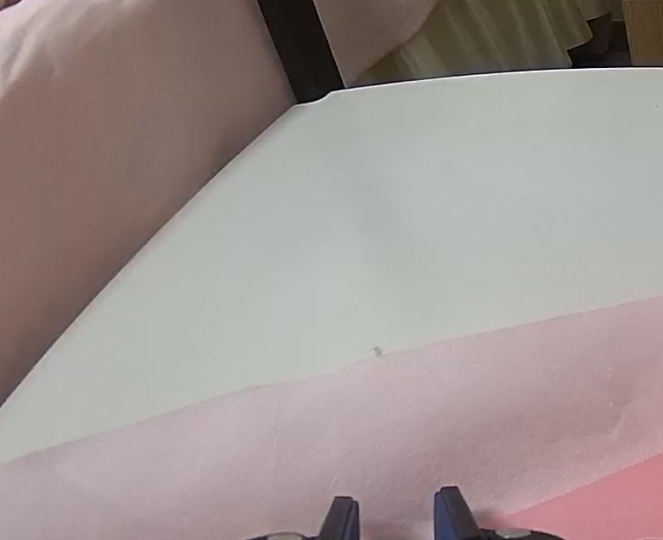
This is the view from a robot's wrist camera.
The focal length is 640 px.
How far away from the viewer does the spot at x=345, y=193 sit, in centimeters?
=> It's 34.9 cm away.
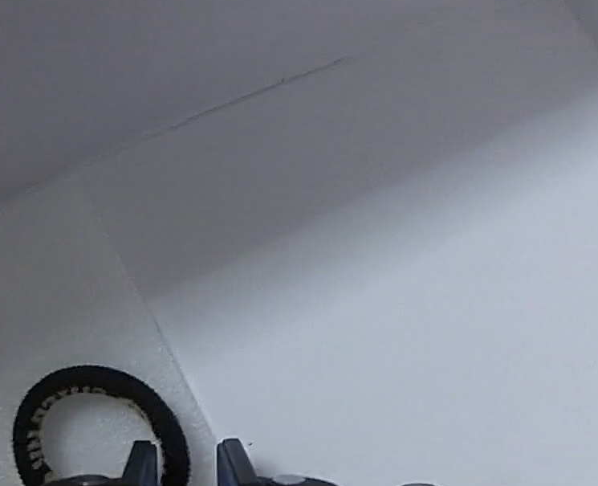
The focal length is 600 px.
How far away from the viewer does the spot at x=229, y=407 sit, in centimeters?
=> It's 17.5 cm away.
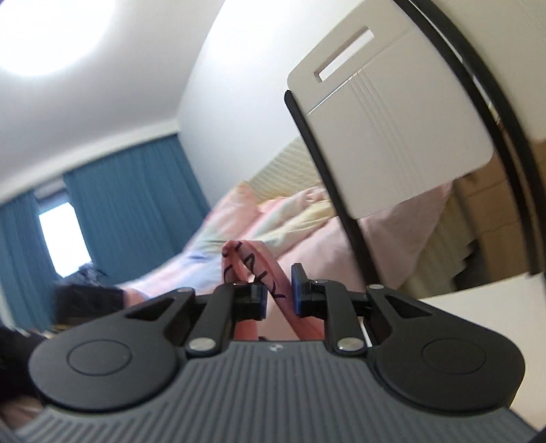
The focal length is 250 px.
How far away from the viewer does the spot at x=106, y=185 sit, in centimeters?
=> It's 270.4 cm away.
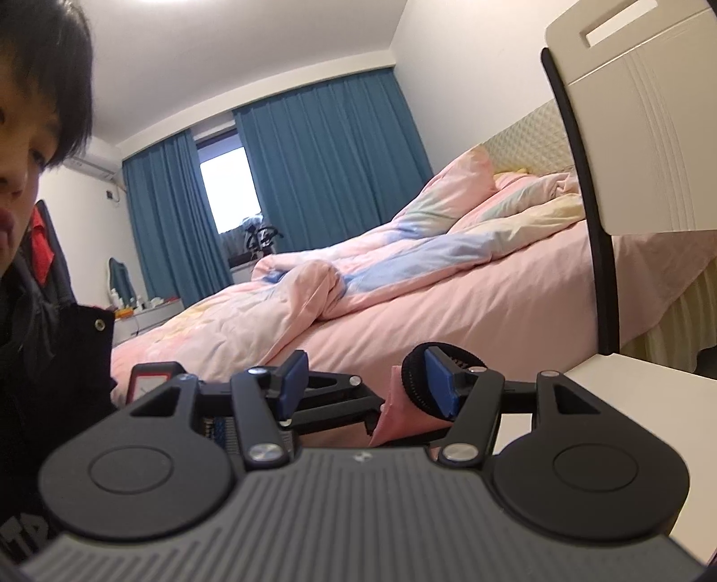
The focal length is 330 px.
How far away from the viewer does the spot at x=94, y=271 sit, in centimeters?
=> It's 209.5 cm away.
